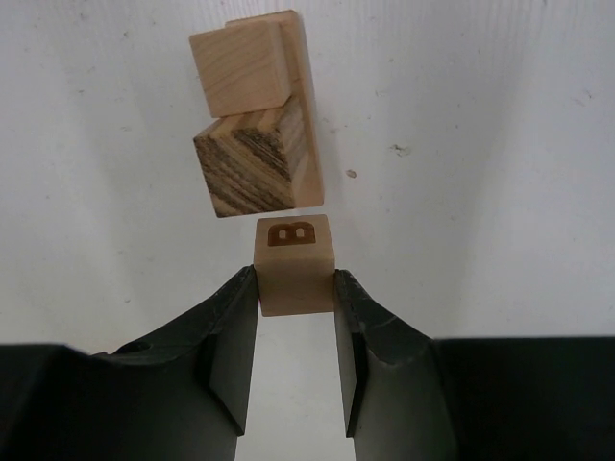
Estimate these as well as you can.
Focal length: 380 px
Relative to the camera, is the spot at pixel (384,26) nearer than the wood block tower at (252,123)? True or false?
=> false
Relative to the camera, is the spot at pixel (434,230) nearer than the spot at pixel (147,303)? True or false?
=> true
Relative to the camera, is the spot at pixel (464,187) nearer than the spot at pixel (332,271)? True or false?
=> false
Relative to the camera, is the spot at pixel (586,38) nearer than the spot at pixel (169,357)? True or false?
=> false
If I drew a straight line from the spot at pixel (434,230) to the wood block tower at (252,123), how long would it be, in millimeters? Answer in a sentence.
=> Taking depth into account, the spot at pixel (434,230) and the wood block tower at (252,123) are 131 millimetres apart.
